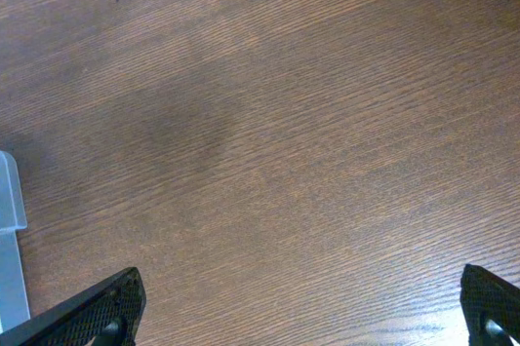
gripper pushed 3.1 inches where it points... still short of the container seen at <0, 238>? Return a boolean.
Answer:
True
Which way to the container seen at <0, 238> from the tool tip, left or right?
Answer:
Left
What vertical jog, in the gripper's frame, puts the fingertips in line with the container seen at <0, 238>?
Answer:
Down by 3.5 inches
